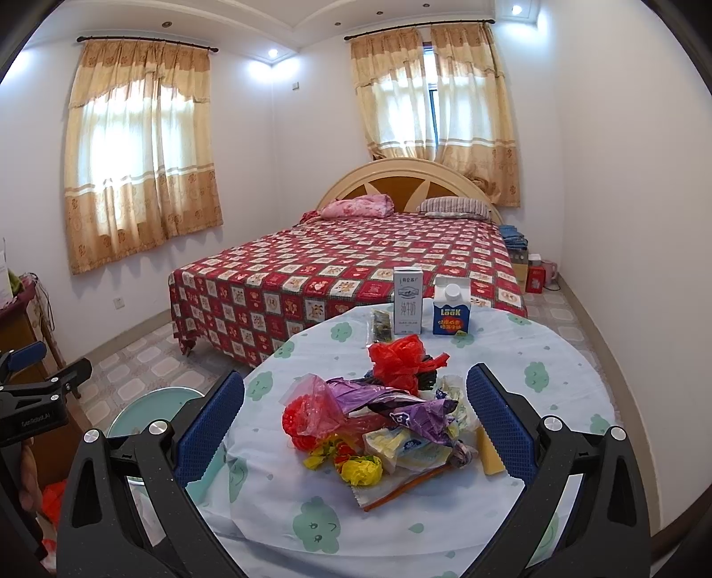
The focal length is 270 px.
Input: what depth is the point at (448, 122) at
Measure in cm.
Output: 211.6 cm
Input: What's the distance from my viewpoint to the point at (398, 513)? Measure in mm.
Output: 201 mm
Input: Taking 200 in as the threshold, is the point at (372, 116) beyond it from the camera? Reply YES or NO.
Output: NO
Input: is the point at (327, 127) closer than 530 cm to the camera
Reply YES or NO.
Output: YES
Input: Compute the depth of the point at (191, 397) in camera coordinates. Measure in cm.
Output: 41.1 cm
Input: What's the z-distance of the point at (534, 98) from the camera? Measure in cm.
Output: 163.3 cm
